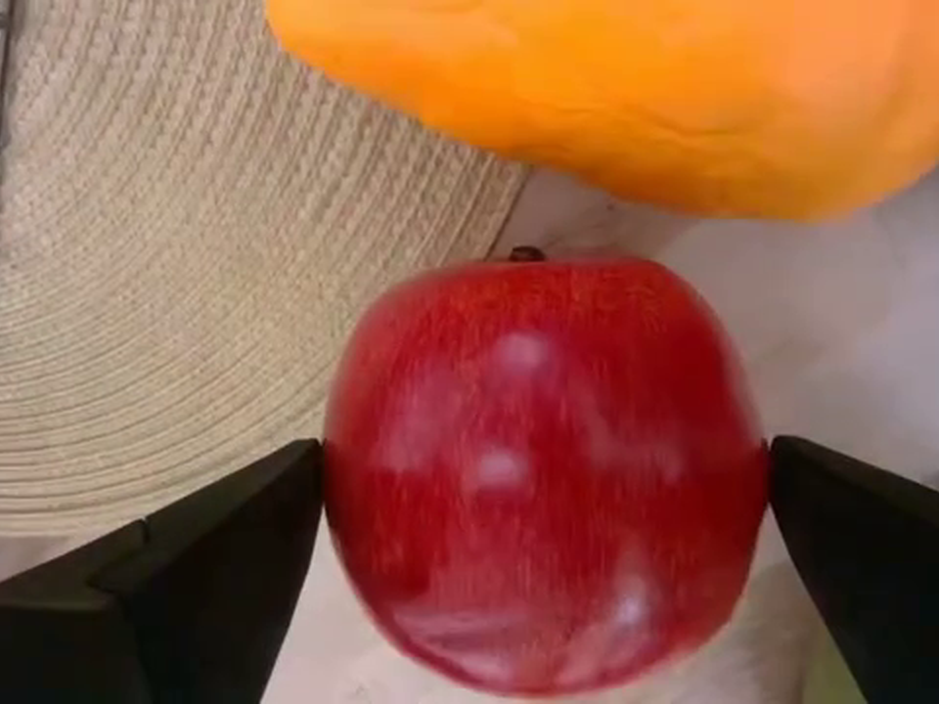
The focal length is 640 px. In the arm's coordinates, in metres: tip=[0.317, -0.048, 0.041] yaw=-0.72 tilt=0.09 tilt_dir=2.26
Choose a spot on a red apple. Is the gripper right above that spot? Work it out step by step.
Red apple: pixel (540, 470)
Going straight down, the gripper lands at: (545, 469)
Offset right in the image: about -0.001 m
Offset up in the image: about 0.012 m
Image right, in the arm's axes = (cos(yaw), sin(yaw)) = (cos(-0.72), sin(-0.72)) = (0.752, -0.659)
Image up, in the arm's axes = (-sin(yaw), cos(yaw)) = (0.659, 0.752)
Move = offset right * image right + offset up * image up = -0.001 * (0.752, -0.659) + 0.012 * (0.659, 0.752) = (0.007, 0.010) m
New position = tip + move = (0.317, -0.048) + (0.007, 0.010) = (0.324, -0.038) m
Length of the move = sqrt(0.007^2 + 0.010^2) = 0.012 m
Lined up (within 0.02 m)? 0.012 < 0.02, so yes
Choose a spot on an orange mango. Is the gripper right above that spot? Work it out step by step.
Orange mango: pixel (677, 98)
Going straight down, the gripper lands at: (545, 469)
Offset right in the image: about 0.016 m
Offset up in the image: about 0.059 m
Image right, in the arm's axes = (cos(yaw), sin(yaw)) = (cos(-0.72), sin(-0.72)) = (0.752, -0.659)
Image up, in the arm's axes = (-sin(yaw), cos(yaw)) = (0.659, 0.752)
Move = offset right * image right + offset up * image up = 0.016 * (0.752, -0.659) + 0.059 * (0.659, 0.752) = (0.051, 0.034) m
New position = tip + move = (0.317, -0.048) + (0.051, 0.034) = (0.368, -0.014) m
Length of the move = sqrt(0.051^2 + 0.034^2) = 0.061 m
Lined up (within 0.02 m)? 0.061 >= 0.02, so no
